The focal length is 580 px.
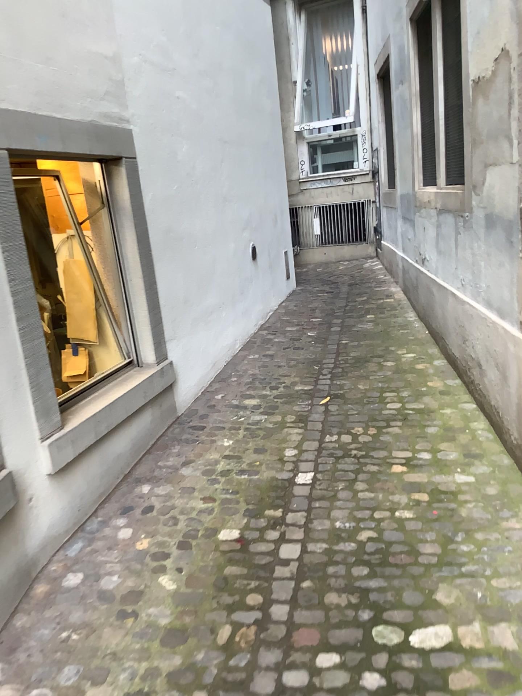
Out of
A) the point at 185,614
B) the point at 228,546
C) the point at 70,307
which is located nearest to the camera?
the point at 185,614

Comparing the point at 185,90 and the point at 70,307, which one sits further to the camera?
the point at 185,90

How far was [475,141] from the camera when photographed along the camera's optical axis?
2.76 meters

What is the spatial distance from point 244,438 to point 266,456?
0.84 ft

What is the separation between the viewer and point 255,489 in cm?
274

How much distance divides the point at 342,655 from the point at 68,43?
2.72 m

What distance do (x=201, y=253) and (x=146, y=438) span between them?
1452 millimetres

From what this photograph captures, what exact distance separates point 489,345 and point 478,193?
2.48 feet

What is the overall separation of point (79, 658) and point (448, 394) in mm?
2430

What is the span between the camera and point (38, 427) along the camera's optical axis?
7.67 ft

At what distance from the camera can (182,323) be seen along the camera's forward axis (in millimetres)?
3697

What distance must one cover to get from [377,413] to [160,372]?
4.18 ft

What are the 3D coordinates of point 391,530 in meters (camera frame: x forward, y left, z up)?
(2.35, -0.53, -0.77)

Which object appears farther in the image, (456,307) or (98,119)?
(456,307)

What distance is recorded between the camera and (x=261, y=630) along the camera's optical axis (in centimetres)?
195

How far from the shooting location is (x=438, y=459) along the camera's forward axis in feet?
9.16

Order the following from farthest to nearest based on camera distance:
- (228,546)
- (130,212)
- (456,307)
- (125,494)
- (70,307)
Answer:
(456,307)
(130,212)
(70,307)
(125,494)
(228,546)

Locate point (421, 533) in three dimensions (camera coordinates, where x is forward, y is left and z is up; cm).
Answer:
(231, -64, -77)

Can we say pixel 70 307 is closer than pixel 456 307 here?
Yes

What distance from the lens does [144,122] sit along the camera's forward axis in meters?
3.28

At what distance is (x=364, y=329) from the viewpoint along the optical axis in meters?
4.77

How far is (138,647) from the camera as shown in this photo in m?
1.92

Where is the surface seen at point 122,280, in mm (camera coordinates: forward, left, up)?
(3340, 793, 348)
